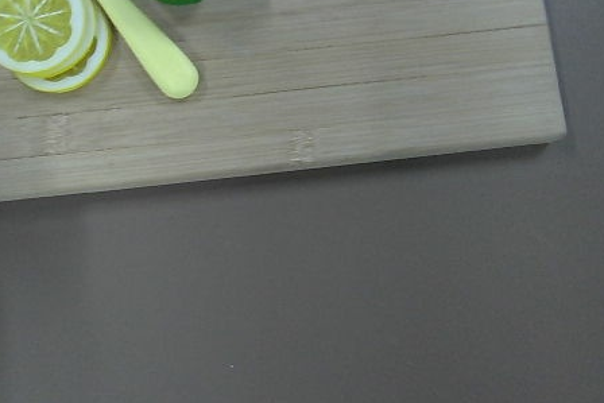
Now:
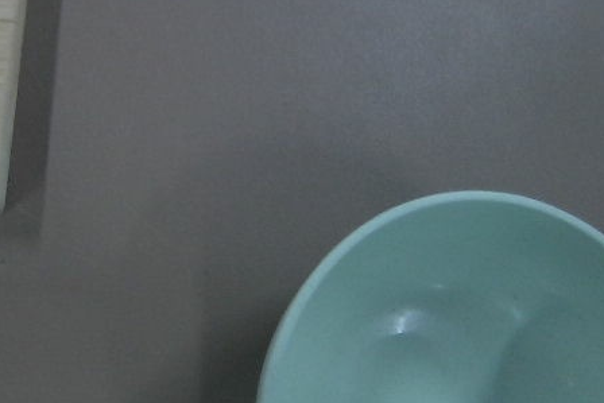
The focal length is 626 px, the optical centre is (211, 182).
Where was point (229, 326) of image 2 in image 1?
out of view
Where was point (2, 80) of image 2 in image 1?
[550, 61]
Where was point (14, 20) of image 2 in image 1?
[545, 23]
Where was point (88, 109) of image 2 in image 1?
[583, 68]
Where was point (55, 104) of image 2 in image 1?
[564, 69]
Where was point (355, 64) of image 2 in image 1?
out of view
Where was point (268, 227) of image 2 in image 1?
out of view
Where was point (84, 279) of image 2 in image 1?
out of view
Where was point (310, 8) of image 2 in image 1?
out of view
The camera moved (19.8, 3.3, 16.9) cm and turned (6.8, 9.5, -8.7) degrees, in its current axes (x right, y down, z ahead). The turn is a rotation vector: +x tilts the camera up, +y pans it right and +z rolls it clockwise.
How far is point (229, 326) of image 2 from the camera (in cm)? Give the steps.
Same point in image 1: out of view, so can't triangulate
Depth ~ 21.3 cm
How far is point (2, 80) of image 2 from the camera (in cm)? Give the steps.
Same point in image 1: (550, 61)
Lens distortion: small
Corrected for the turn = (550, 61) rotated by (-6.8, -9.5, 8.7) degrees = (431, 183)
Disparity in x = 431 - 2 = 429 px
Pixels from centre = 431 - 211 = 220 px
Depth = (focal length * move right - pixels from centre * move ahead) / disparity = (626 * 19.8 - 220 * 16.9) / 429 = (12394.8 - 3718) / 429 = 8676.8 / 429 = 20.2 cm
